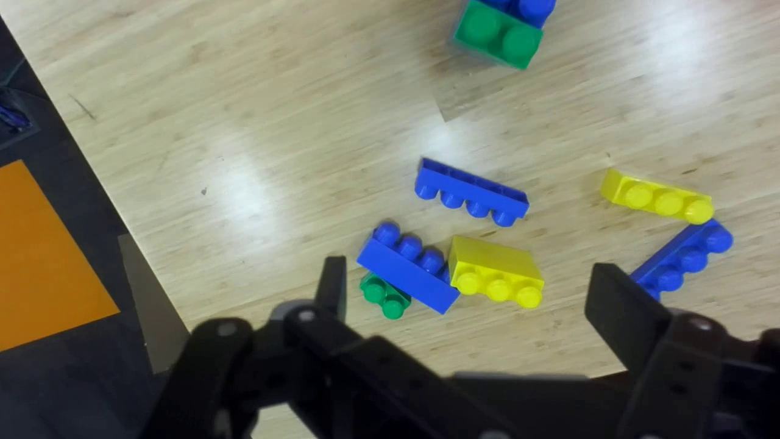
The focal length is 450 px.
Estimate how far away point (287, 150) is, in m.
0.53
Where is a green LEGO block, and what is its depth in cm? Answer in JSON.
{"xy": [491, 32], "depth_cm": 33.3}
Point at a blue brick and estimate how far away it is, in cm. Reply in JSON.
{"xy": [410, 266], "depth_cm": 53.4}
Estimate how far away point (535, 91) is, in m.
0.49
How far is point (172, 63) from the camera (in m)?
0.51
